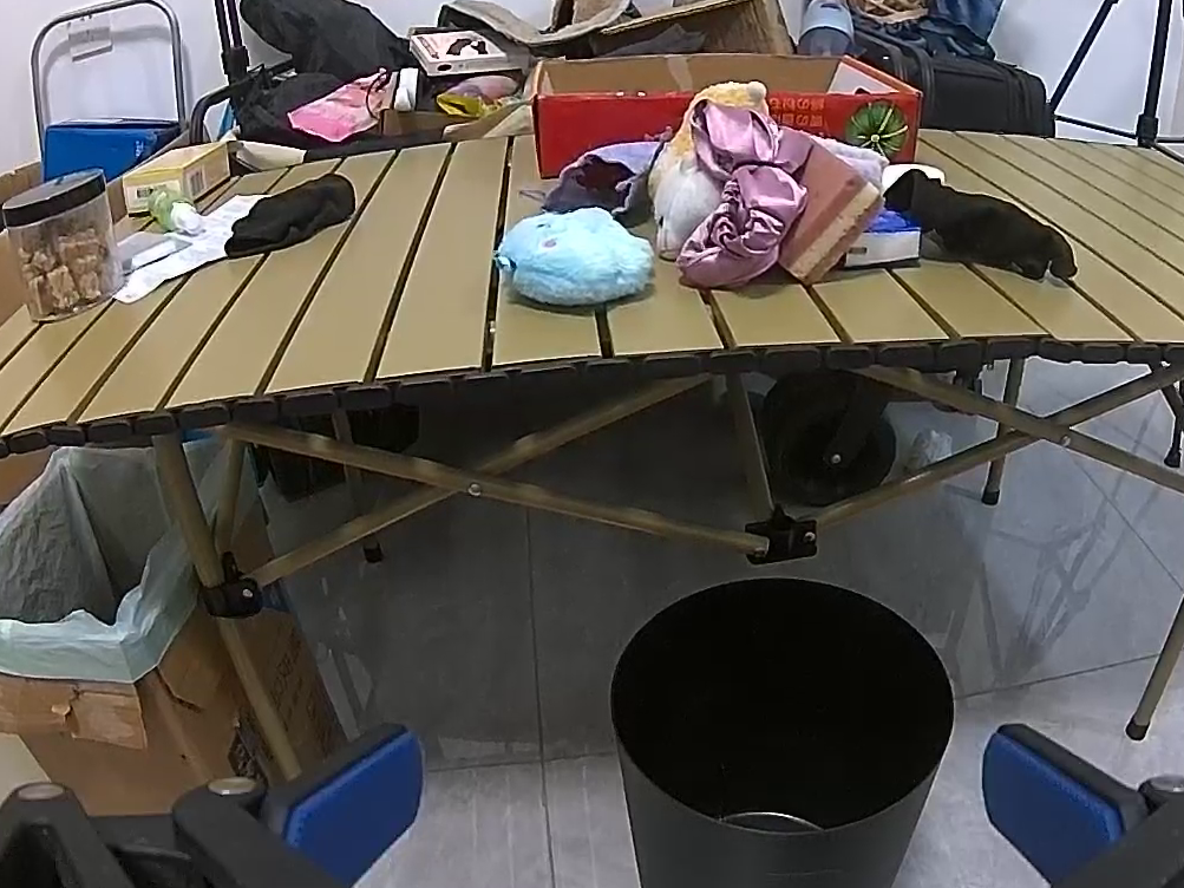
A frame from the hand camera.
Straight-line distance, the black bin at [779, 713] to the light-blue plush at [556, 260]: 40.2cm.
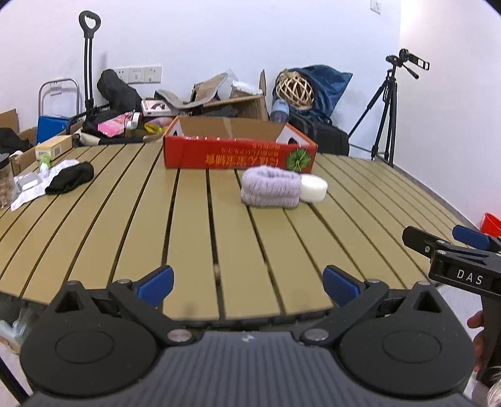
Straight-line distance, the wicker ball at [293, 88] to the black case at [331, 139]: 32.2cm.
